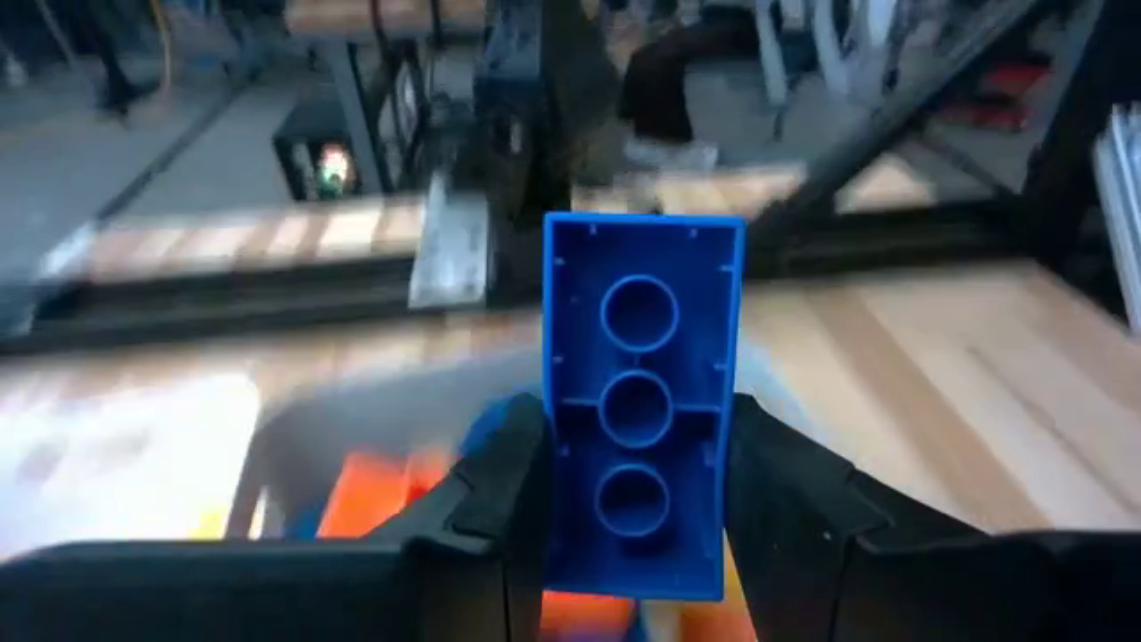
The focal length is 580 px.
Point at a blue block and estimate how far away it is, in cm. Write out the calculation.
Position in the image: (639, 270)
Endpoints: (633, 596), (645, 216)
Size in the image = sqrt((645 - 633)**2 + (596 - 216)**2) = 380 px
Real size ~ 6.4 cm
Depth = focal length * real size / size in the image = 580 * 6.4 / 380 = 9.8 cm
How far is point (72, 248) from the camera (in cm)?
48.3
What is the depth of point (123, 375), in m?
0.348
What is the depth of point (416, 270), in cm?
39.5
